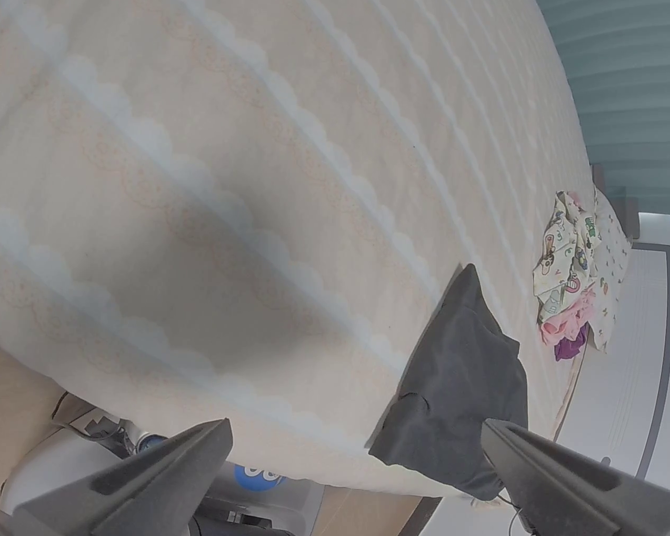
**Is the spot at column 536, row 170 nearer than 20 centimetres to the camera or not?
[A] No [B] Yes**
[A]

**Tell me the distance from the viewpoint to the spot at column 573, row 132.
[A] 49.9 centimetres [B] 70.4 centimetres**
[B]

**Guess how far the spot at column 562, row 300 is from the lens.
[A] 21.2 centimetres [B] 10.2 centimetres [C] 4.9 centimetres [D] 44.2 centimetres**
[D]

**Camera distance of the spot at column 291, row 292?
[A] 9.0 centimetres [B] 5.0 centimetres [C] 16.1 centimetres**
[C]

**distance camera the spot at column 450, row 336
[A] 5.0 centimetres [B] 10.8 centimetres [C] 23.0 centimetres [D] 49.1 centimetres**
[C]

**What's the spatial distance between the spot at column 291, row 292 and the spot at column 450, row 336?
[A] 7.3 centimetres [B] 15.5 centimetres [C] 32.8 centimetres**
[B]

